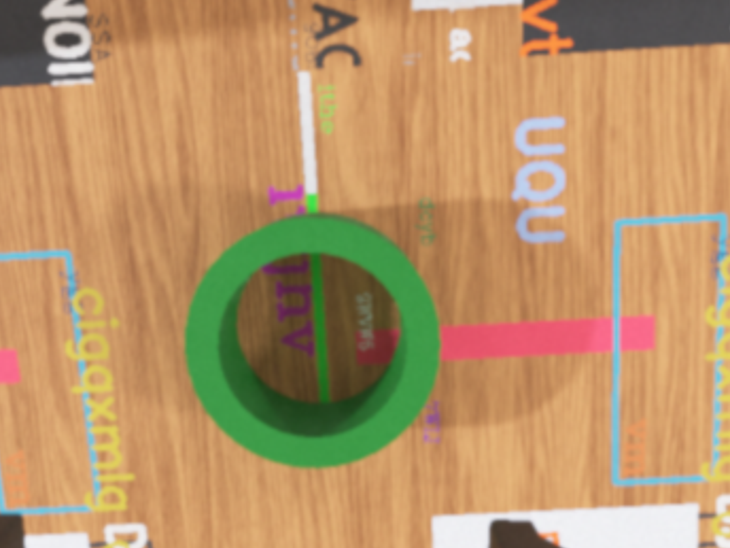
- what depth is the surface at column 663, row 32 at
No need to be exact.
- It's roughly 328 mm from the lens.
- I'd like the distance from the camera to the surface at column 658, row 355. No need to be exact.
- About 346 mm from the camera.
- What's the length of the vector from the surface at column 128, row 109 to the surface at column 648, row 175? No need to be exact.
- About 233 mm.
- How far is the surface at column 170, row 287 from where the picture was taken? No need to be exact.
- Looks like 340 mm.
